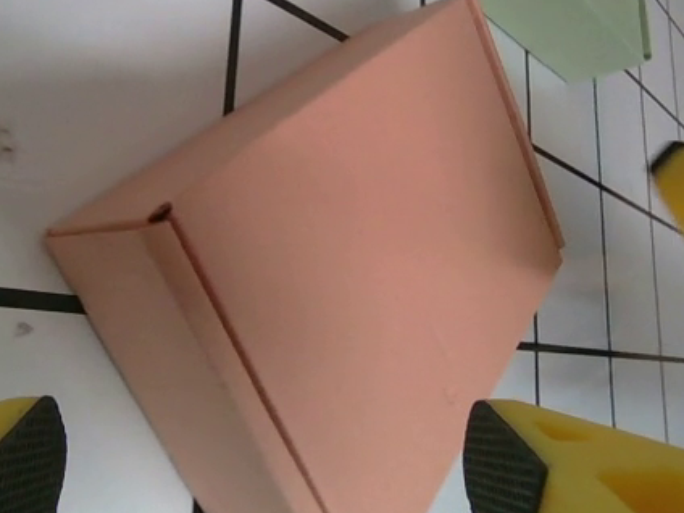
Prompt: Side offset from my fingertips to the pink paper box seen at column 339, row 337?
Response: 17 millimeters right

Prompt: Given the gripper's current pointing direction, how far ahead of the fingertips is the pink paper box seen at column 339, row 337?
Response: 44 millimeters

